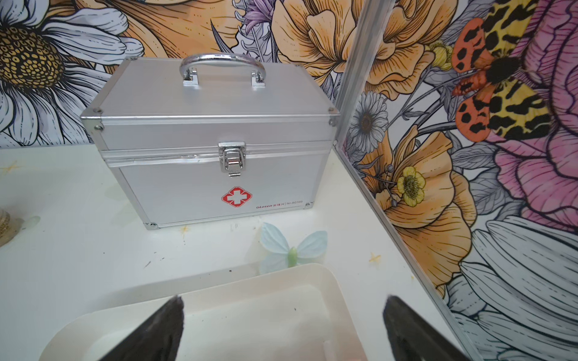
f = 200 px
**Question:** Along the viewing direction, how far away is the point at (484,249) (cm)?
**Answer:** 27.7 cm

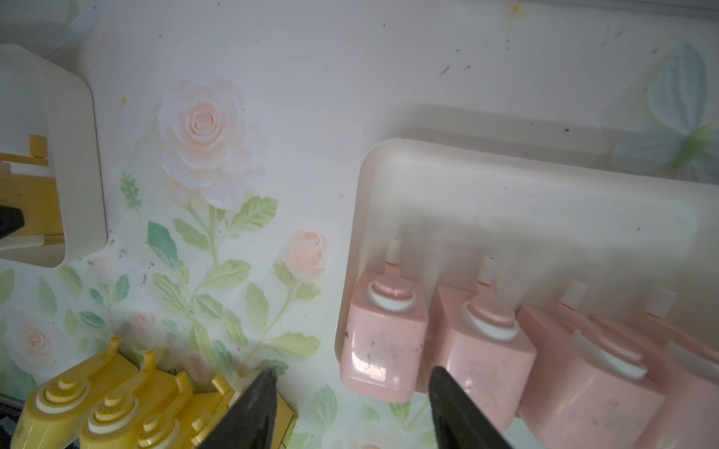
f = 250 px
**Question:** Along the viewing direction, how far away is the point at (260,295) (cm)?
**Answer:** 26.6 cm

